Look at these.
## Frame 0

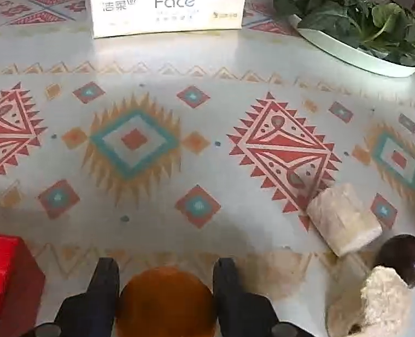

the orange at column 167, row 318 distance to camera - 10 cm
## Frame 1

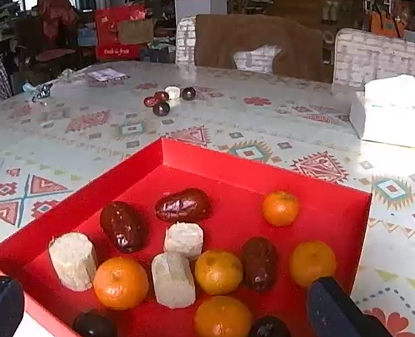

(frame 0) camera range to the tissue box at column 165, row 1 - 25 cm
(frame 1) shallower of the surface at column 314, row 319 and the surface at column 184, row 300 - the surface at column 314, row 319
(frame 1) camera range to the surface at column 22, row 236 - 23 cm
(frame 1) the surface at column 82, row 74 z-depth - 84 cm
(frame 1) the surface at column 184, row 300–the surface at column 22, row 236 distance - 14 cm
